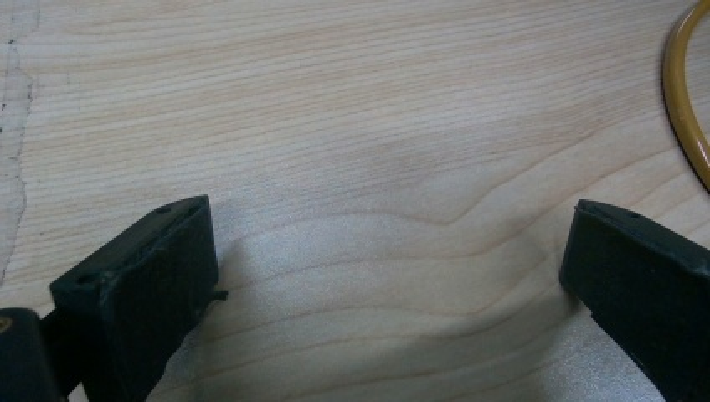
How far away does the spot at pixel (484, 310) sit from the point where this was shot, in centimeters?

It's roughly 10 cm from the lens.

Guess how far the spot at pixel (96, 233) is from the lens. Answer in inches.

The spot at pixel (96, 233) sits about 4 in away.

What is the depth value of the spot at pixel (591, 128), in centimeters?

13 cm, roughly.

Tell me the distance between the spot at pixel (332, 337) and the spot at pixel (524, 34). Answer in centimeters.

About 14 cm.

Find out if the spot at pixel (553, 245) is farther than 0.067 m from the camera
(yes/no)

yes

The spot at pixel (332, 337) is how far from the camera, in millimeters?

The depth is 101 mm.

